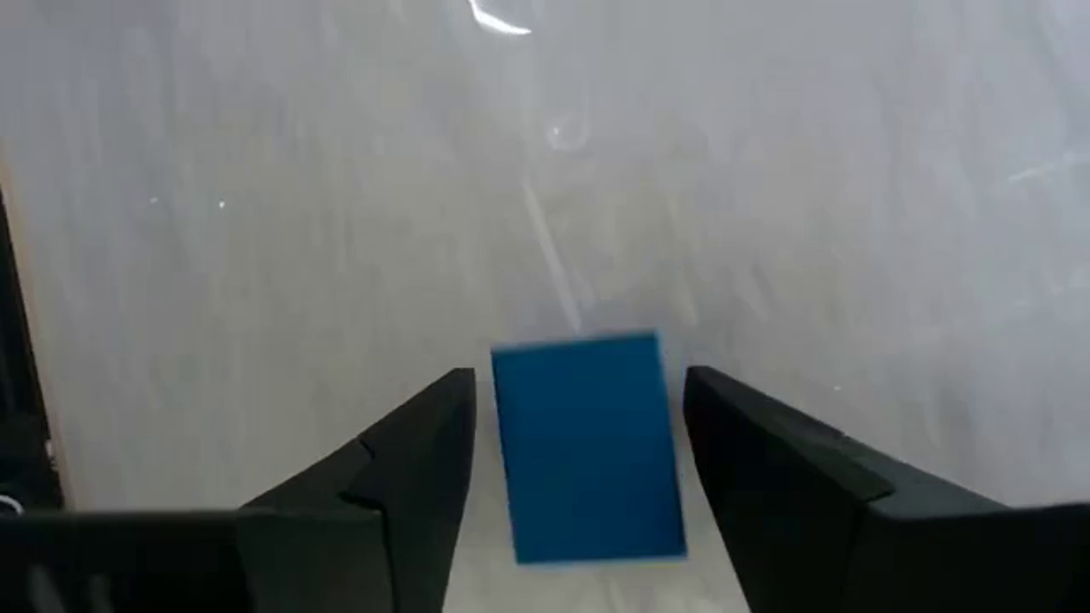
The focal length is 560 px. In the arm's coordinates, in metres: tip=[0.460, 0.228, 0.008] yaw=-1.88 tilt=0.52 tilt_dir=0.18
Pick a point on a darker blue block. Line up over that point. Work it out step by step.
Darker blue block: pixel (586, 452)
Going straight down, the gripper lands at: (593, 399)
Offset right in the picture ≈ 0.002 m
Offset up in the picture ≈ -0.007 m
Picture right, in the arm's axes = (cos(yaw), sin(yaw)) = (cos(-1.88), sin(-1.88)) = (-0.304, -0.953)
Picture up, in the arm's axes = (-sin(yaw), cos(yaw)) = (0.953, -0.304)
Move = offset right * picture right + offset up * picture up = 0.002 * (-0.304, -0.953) + (-0.007) * (0.953, -0.304) = (-0.007, 0.000) m
New position = tip + move = (0.460, 0.228) + (-0.007, 0.000) = (0.453, 0.228) m
Distance to move = sqrt((-0.007)^2 + 0.000^2) = 0.007 m
Lined up before moving (within 0.02 m)? 0.007 < 0.02, so yes
